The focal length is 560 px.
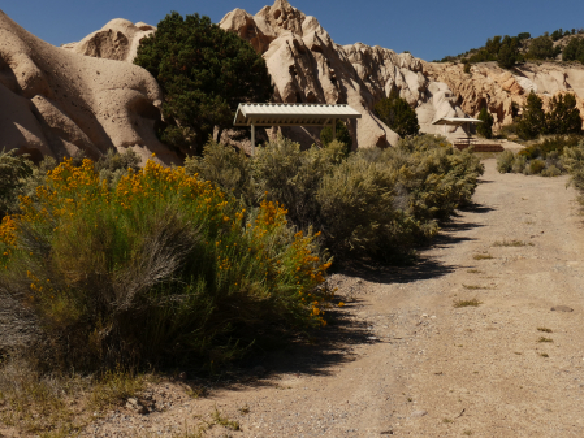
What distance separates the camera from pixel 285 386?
16.2ft

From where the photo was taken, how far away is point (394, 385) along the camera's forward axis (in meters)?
4.91

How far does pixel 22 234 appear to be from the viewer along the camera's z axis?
15.8 ft

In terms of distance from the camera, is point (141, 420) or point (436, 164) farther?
point (436, 164)

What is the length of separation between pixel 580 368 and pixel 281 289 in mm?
2933

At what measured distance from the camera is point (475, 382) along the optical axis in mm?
4978

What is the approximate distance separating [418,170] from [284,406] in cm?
1070

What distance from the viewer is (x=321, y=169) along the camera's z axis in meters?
9.74

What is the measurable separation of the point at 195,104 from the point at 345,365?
20.4 m

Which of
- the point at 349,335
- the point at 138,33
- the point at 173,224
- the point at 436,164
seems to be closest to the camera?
the point at 173,224

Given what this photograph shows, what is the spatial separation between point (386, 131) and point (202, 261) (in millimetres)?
31141

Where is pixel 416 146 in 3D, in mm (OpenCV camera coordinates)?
(4997, -2918, 22338)

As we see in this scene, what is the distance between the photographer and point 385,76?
163 ft

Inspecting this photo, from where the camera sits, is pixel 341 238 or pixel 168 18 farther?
pixel 168 18

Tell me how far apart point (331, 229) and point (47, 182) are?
16.0ft

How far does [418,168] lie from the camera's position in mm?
14382

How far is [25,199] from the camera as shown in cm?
516

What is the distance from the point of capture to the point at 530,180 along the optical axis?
25.8 m

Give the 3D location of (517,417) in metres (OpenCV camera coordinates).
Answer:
(1.70, 1.50, 4.22)

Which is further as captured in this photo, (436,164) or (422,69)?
(422,69)

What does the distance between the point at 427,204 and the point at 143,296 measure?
1101cm

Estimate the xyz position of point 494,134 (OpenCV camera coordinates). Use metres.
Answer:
(19.49, -8.13, 53.50)

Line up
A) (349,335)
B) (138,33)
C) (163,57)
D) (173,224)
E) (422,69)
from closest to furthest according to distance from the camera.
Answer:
(173,224), (349,335), (163,57), (138,33), (422,69)
